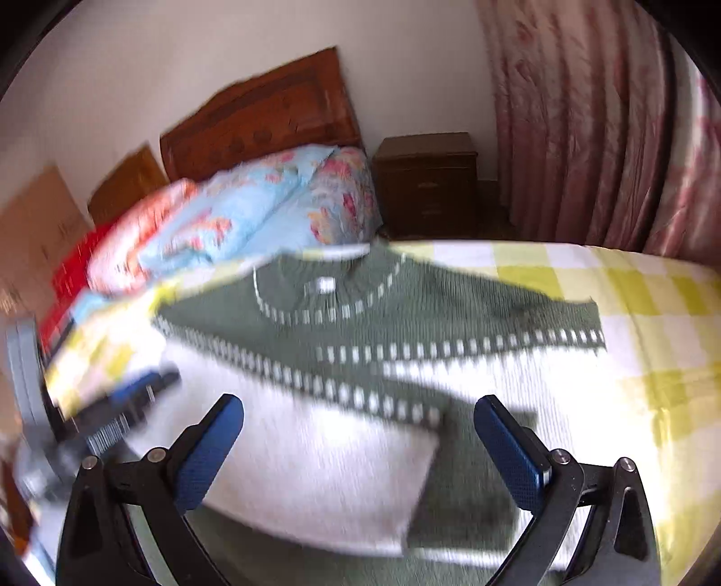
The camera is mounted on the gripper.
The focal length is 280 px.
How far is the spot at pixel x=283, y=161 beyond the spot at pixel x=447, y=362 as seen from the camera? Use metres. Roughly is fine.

0.84 meters

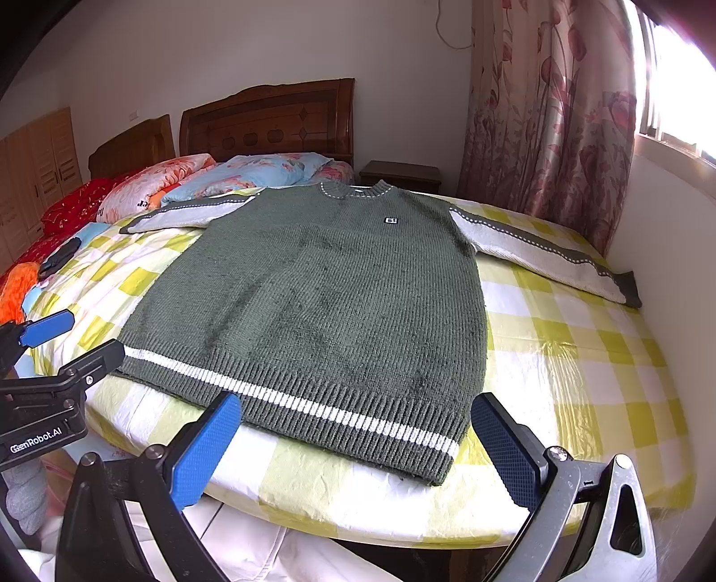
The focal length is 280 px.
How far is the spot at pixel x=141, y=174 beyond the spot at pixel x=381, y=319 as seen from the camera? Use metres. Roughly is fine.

0.77 meters

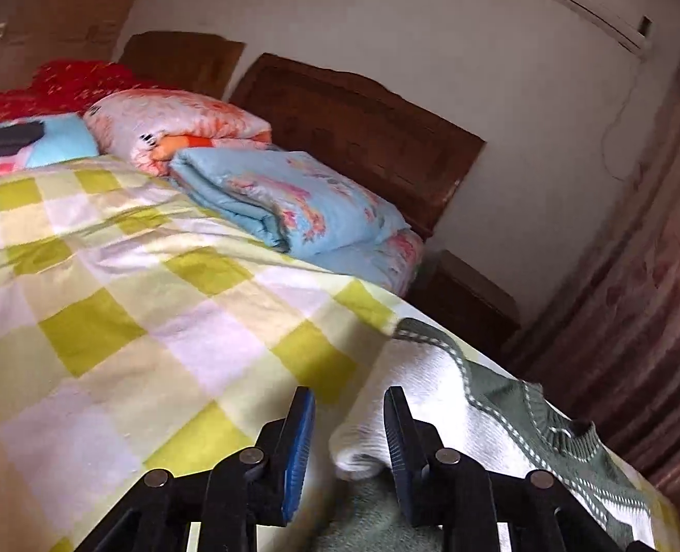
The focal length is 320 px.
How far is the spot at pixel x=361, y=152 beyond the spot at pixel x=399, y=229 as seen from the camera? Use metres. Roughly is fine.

0.20 meters

